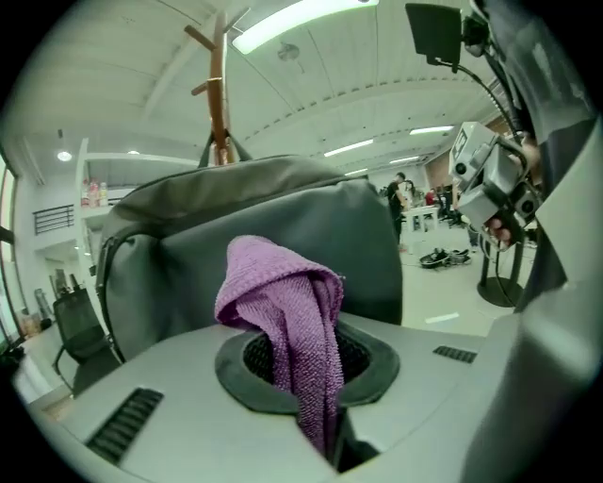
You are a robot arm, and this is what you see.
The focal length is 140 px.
1. Say the depth of pixel (x=244, y=130). A rough figure will do.
2.2m
2. Depth estimate for pixel (x=236, y=120), please. A rough figure will do.
1.9m
3. Does pixel (x=420, y=276) sit beyond the 0.8m mark from the camera? Write 1 for yes and 0 for no.
1
4. How far from pixel (x=422, y=303) is pixel (x=345, y=123)? A rough figure will do.
3.5m
5. depth from camera for pixel (x=422, y=303)
A rough figure will do.
1.2m
6. Can you tell how far pixel (x=344, y=117) is from the camera? A rough figure will do.
2.3m
